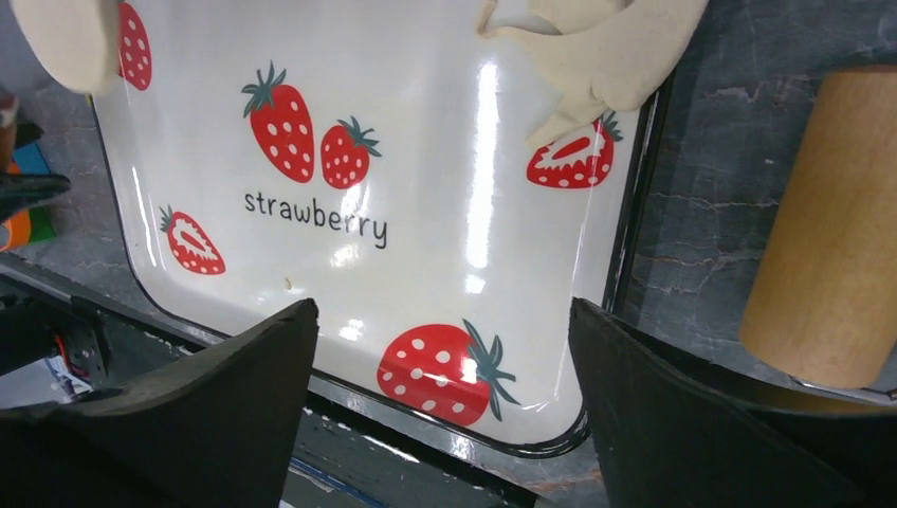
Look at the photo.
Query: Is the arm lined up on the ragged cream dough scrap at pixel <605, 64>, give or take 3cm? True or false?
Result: False.
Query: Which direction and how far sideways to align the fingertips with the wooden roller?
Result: Right: 11.5cm.
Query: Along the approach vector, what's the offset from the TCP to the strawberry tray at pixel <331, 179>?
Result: 11.1cm.
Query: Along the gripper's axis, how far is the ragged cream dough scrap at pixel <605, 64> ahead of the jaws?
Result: 7.1cm.
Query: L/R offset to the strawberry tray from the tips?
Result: Left: 6.2cm.
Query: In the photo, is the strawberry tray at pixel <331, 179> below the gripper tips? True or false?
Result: False.
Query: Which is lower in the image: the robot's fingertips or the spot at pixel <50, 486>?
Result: The spot at pixel <50, 486>.
